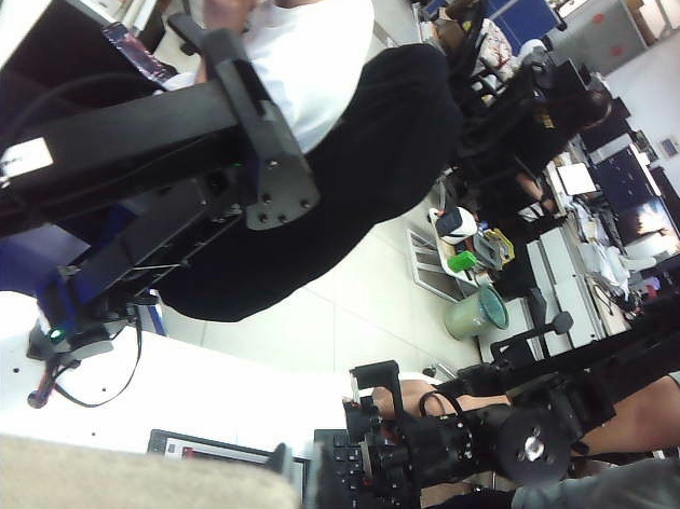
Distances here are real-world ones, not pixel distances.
Quick check: how far is point (555, 258) from point (430, 372)? Answer: About 1.07 meters
Quick check: how far is point (548, 150) from point (269, 320)? Answer: About 2.18 meters
Quick check: how far is point (484, 120) from point (41, 117)? Answer: About 2.85 meters
From the camera, how far is point (553, 288)? Answer: About 2.78 meters
